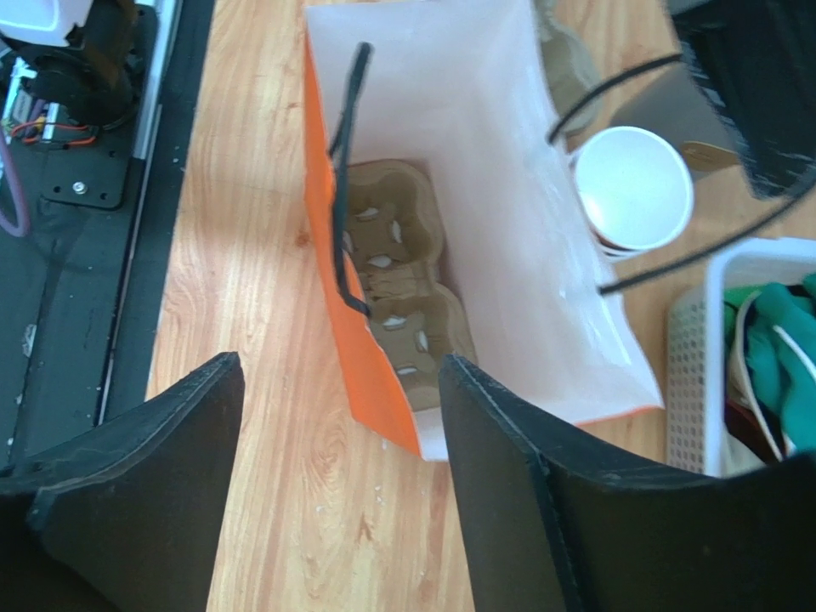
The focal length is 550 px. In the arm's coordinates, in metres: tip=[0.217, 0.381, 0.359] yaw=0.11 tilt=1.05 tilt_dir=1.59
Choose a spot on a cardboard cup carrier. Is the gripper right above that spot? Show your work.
Cardboard cup carrier: at (388, 254)
Where the gripper would land: (287, 387)
Gap right in the picture ≈ 0.093 m
Gap up in the picture ≈ 0.123 m
Picture right, in the arm's axes = (cos(yaw), sin(yaw)) = (cos(0.11), sin(0.11)) = (0.994, 0.110)
Picture up, in the arm's axes = (-sin(yaw), cos(yaw)) = (-0.110, 0.994)
Move = gap right × picture right + gap up × picture up = 0.093 × (0.994, 0.110) + 0.123 × (-0.110, 0.994) = (0.079, 0.132) m
Target = tip + move = (0.217, 0.381) + (0.079, 0.132) = (0.296, 0.513) m
Length of the move = √(0.079² + 0.132²) = 0.154 m
Lined up (within 0.02 m)? 0.154 ≥ 0.02, so no
